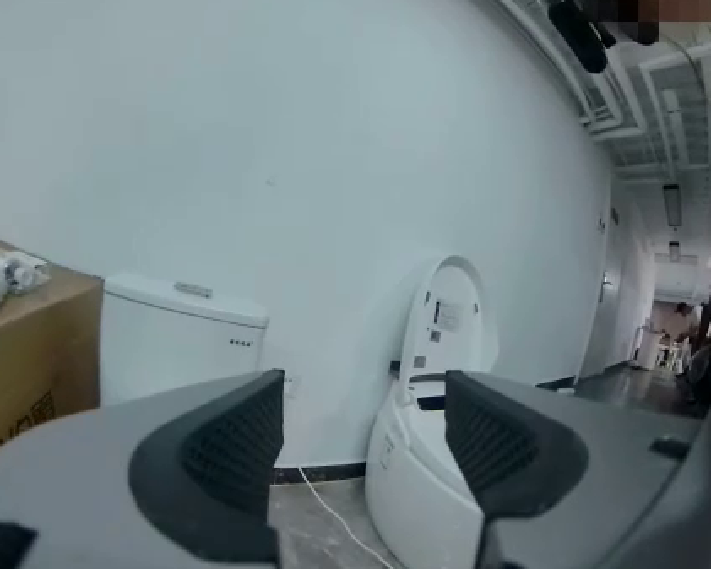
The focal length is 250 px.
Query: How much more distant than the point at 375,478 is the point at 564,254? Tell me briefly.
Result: Approximately 24.8 inches.
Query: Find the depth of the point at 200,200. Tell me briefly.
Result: It's roughly 24.0 inches from the lens.
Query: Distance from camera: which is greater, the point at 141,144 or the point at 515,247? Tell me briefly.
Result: the point at 515,247
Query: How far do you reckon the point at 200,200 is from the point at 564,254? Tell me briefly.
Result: About 78.8 inches, straight-line.
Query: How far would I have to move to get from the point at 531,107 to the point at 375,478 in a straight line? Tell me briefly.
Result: ~78.4 inches
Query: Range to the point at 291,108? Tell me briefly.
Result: Depth: 25.7 inches.
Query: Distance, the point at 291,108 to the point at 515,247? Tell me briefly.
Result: Close to 46.7 inches.
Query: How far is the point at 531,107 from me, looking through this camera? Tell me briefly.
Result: About 43.5 inches.
